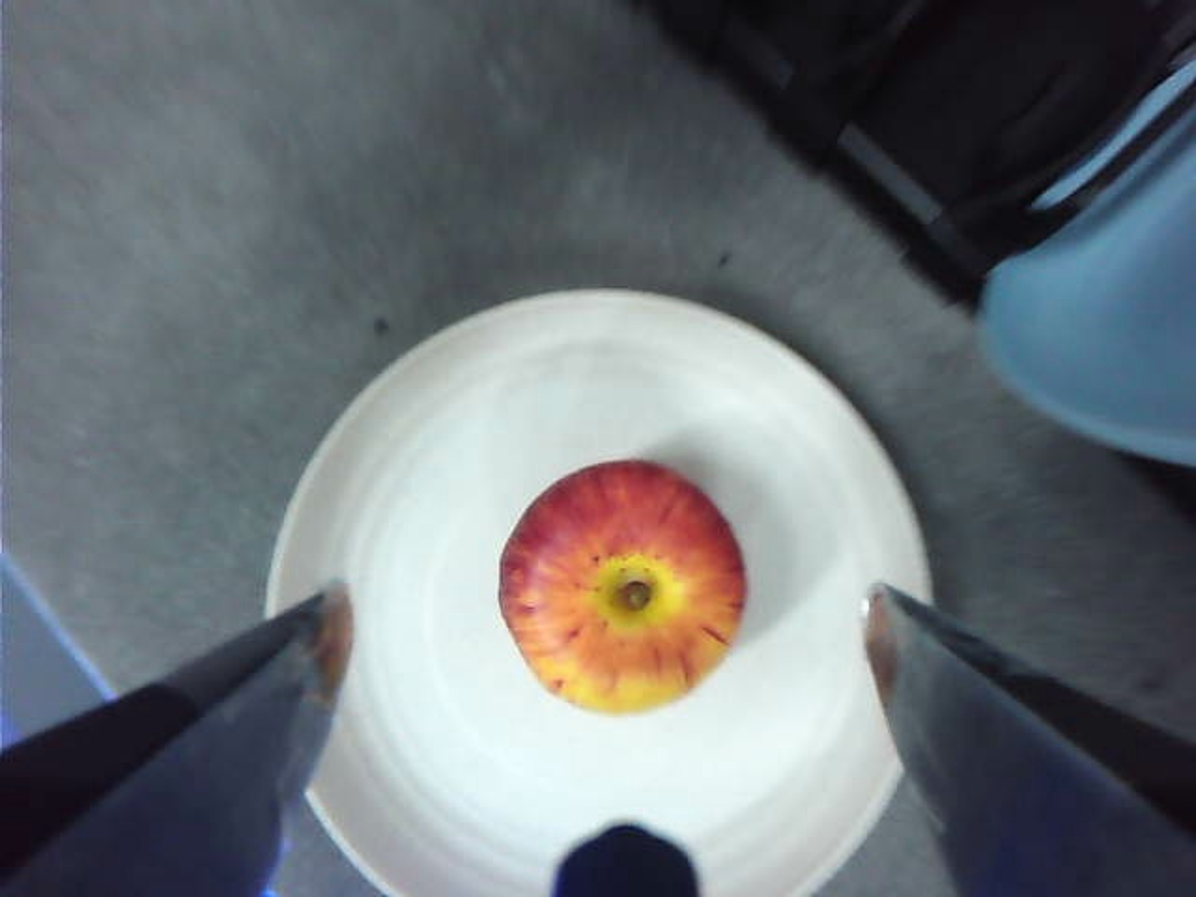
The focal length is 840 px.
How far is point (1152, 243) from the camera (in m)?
0.237
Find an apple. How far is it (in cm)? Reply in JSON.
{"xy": [621, 585], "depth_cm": 21.4}
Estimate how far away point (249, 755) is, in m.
0.099
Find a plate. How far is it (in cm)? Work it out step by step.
Position in the image: (432, 477)
Opposite edges: (268, 593), (927, 593)
Size in pixels = 927 − 268 = 659 px
Physical size ≈ 19.9 cm
Depth = focal length × physical size / size in pixels = 840 × 19.9 / 659 = 25.4 cm
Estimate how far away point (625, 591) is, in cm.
21.4
